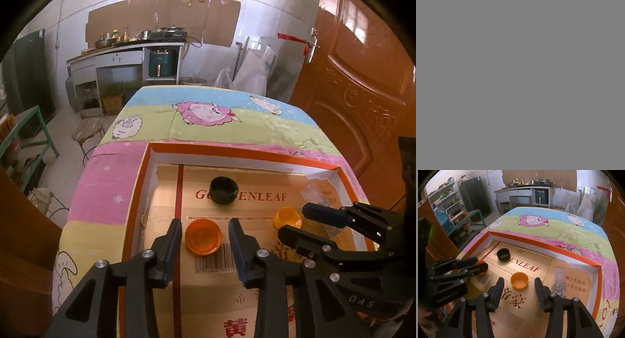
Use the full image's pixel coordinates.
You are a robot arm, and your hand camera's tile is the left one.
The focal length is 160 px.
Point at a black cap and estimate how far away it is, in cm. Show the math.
Location: (223, 190)
Edges: (209, 187), (237, 194)
Apparent size = √((237 - 209)² + (194 - 187)²) = 29 px
Actual size ≈ 3.0 cm
Distance from the camera = focal length · actual size / apparent size = 160 · 3.0 / 29 = 16.6 cm
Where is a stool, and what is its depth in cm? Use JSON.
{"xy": [87, 131], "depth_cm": 79.1}
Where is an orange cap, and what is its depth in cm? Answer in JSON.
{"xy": [203, 240], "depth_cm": 12.6}
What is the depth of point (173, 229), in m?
0.106
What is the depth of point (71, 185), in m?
0.847
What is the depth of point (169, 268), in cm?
7.3
